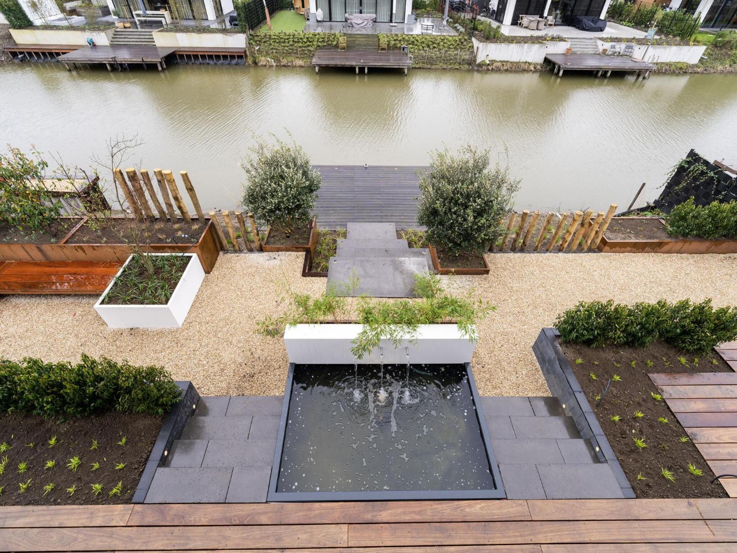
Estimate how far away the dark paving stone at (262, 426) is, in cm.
432.8
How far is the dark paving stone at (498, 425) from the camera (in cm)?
439.8
